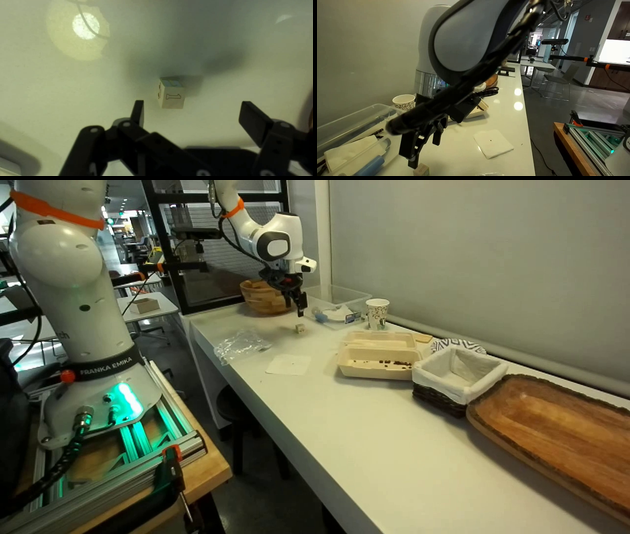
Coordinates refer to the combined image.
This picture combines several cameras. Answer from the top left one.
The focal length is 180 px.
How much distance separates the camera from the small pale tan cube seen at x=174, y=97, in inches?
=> 8.6 inches.
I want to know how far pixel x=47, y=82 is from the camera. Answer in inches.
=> Approximately 8.4 inches.
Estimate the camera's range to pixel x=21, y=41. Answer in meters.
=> Around 0.191 meters.
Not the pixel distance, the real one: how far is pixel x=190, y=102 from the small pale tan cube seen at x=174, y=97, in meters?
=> Approximately 0.053 meters.
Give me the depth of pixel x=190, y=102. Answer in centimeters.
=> Looks like 26.2 centimeters.
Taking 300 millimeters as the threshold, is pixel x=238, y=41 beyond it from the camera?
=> no
